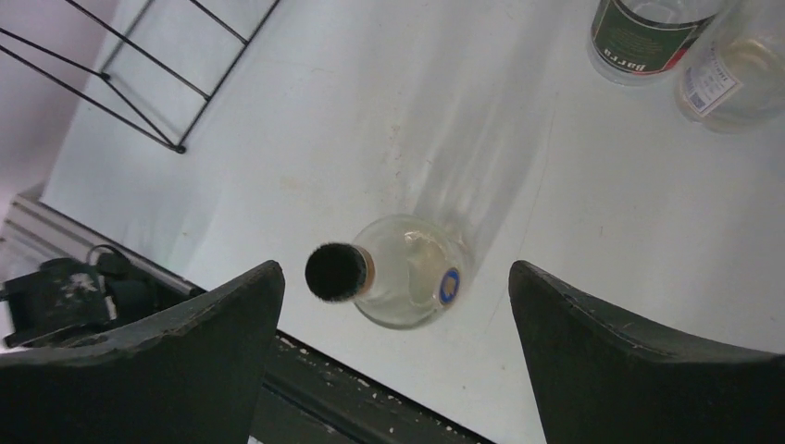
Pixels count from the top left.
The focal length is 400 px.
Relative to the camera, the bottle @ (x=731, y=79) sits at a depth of 29.5 cm.
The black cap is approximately 3.0 cm in width.
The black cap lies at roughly 18.6 cm from the camera.
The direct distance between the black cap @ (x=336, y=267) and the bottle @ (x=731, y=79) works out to 32.7 cm.
